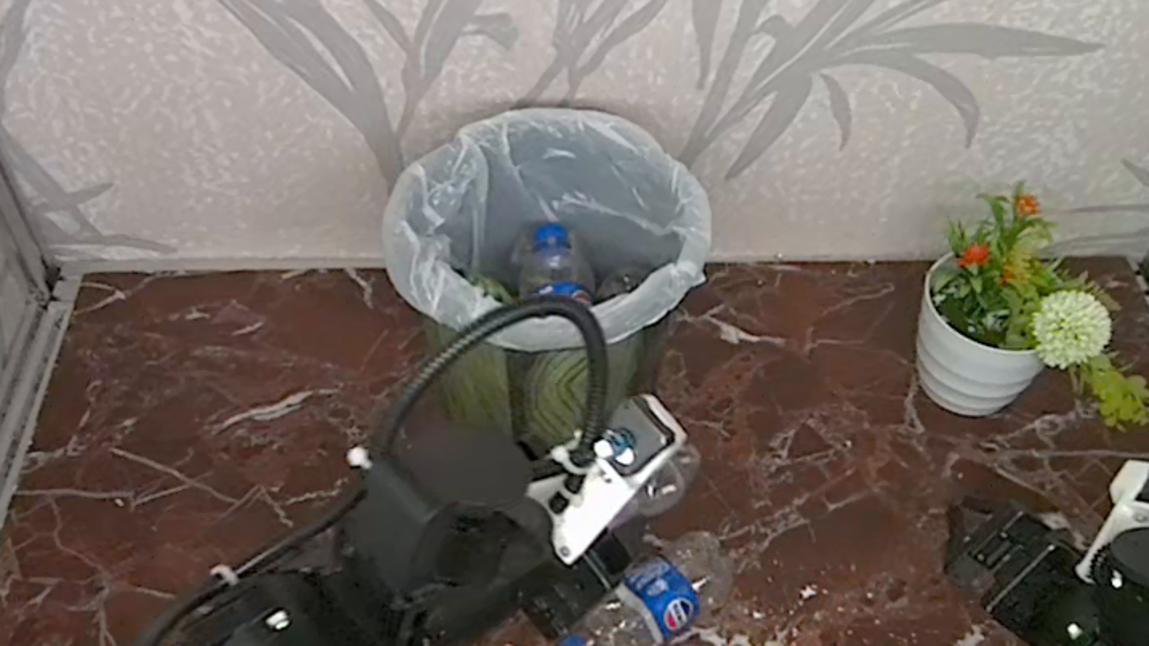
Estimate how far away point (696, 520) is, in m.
1.043
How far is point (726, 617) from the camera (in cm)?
97.6
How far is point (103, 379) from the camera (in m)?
1.145
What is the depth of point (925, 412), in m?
1.117
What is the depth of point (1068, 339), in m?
0.975
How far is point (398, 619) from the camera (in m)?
0.519
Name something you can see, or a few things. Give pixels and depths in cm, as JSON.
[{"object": "artificial green flower plant", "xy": [1005, 274], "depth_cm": 100.9}, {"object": "white flower pot", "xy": [968, 374], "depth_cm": 105.3}]
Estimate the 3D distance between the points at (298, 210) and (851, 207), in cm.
57.1
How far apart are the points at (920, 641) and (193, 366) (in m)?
0.716
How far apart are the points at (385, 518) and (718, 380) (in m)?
0.671
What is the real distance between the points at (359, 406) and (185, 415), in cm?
16.5
